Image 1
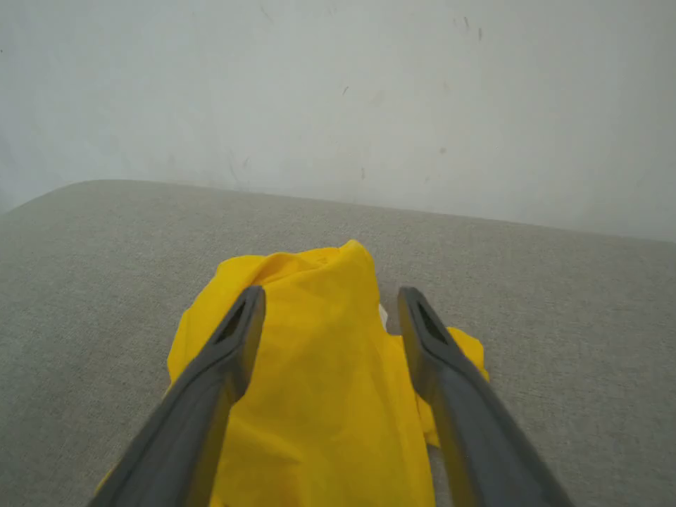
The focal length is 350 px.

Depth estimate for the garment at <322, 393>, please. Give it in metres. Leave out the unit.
0.182
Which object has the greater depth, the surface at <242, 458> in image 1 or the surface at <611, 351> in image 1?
surface at <611, 351> in image 1
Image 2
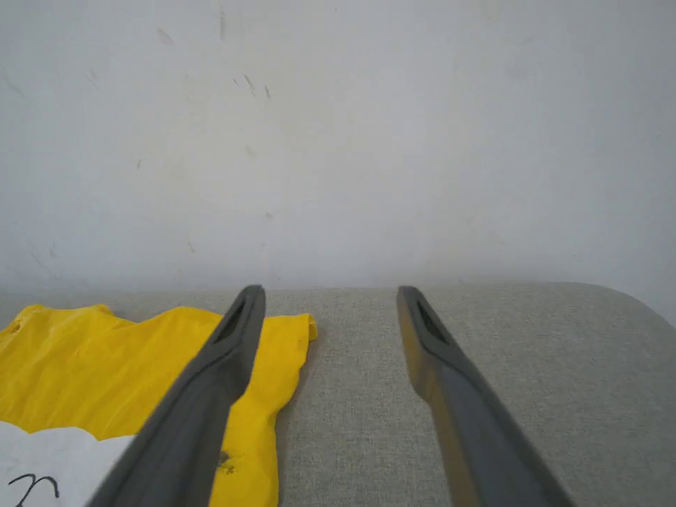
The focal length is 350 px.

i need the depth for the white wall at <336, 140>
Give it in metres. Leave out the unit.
0.412
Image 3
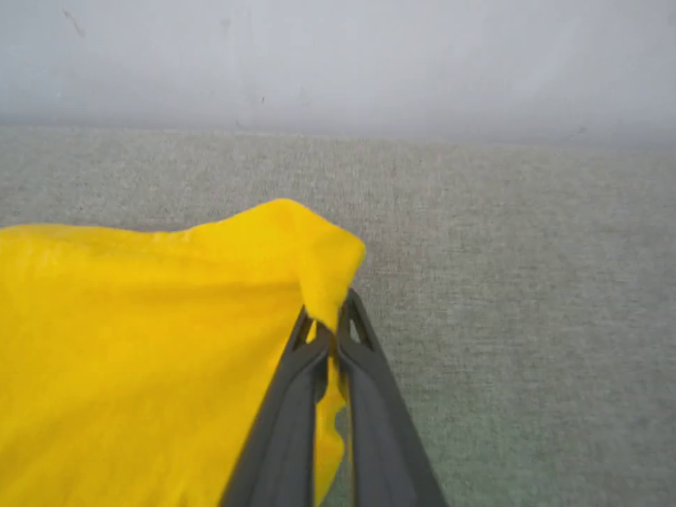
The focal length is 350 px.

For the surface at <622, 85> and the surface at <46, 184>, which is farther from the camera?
surface at <622, 85>
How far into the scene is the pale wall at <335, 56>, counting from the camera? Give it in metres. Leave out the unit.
0.244
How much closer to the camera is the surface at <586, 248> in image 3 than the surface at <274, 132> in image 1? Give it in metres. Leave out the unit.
0.431
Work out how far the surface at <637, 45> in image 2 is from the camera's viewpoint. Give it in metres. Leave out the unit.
0.338
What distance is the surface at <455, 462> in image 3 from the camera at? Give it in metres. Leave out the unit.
0.127
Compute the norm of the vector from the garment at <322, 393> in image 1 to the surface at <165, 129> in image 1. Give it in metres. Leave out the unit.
0.670
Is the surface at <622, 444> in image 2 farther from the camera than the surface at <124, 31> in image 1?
Nope.
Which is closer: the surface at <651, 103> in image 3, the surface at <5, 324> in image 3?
surface at <5, 324> in image 3
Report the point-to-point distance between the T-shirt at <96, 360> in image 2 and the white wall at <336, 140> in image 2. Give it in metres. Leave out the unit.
0.333
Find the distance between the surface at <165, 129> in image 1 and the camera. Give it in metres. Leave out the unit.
0.670
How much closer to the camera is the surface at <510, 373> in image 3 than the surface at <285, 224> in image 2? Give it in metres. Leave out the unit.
0.343
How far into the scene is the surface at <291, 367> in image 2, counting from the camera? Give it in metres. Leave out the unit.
0.291
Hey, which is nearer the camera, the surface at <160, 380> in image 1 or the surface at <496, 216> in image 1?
surface at <160, 380> in image 1
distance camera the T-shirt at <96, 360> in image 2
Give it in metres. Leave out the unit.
0.304
